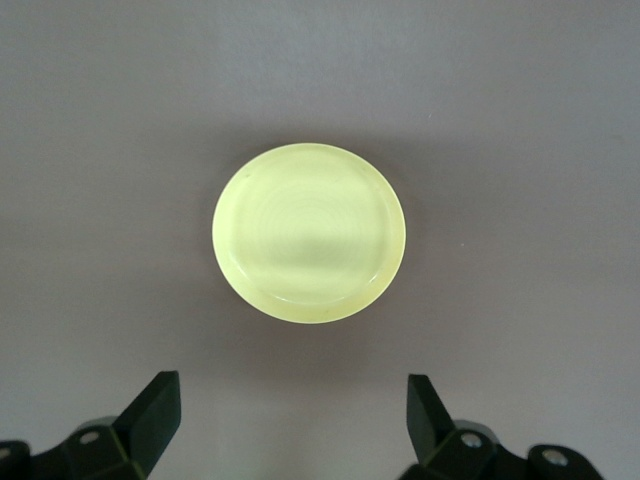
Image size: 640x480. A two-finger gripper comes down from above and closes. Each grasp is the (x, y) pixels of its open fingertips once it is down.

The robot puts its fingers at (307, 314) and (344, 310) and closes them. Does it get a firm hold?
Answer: No

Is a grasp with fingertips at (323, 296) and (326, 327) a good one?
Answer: Yes

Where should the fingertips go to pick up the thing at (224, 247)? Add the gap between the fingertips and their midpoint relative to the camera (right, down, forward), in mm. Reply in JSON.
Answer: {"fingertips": [[312, 302], [321, 324]], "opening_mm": 29, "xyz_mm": [-6, 78, 418]}

